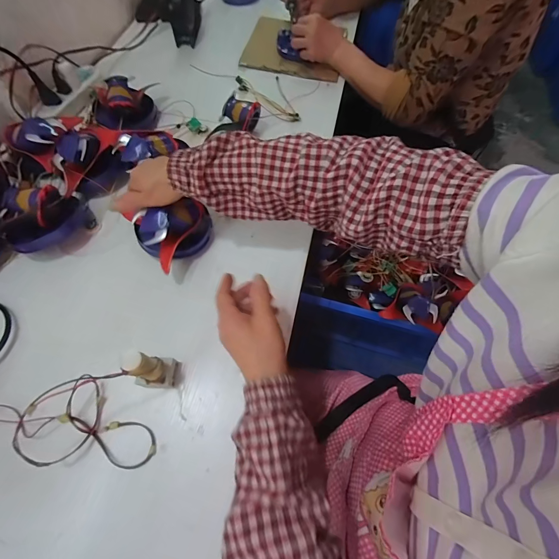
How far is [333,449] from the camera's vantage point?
490 mm

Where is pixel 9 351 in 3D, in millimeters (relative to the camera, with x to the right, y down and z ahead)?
(-356, 95, 395)

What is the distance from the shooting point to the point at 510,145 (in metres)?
1.606

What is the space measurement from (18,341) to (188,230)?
0.270 meters

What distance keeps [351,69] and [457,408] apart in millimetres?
669

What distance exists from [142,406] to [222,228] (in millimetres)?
272

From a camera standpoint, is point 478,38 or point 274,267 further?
point 478,38

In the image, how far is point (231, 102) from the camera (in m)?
0.545

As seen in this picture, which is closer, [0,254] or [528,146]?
[0,254]

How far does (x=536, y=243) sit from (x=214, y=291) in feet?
1.212

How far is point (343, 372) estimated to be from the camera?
0.600 metres

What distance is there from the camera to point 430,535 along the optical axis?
232 mm

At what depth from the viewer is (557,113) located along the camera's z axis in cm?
157.0

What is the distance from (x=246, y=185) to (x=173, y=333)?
0.223 metres

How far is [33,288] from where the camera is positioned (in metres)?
0.436

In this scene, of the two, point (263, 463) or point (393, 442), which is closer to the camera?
point (263, 463)

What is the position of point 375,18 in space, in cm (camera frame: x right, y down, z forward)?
(24.4, -66.1, 76.0)

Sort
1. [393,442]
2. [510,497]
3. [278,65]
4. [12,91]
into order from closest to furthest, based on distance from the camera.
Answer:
[510,497], [393,442], [12,91], [278,65]

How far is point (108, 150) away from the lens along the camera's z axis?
1.561ft

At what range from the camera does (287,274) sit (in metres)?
0.453

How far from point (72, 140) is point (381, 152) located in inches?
17.95

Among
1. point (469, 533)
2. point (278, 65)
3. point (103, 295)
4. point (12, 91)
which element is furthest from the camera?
point (278, 65)

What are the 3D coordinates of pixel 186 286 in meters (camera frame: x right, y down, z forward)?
(-0.137, 0.011, 0.443)
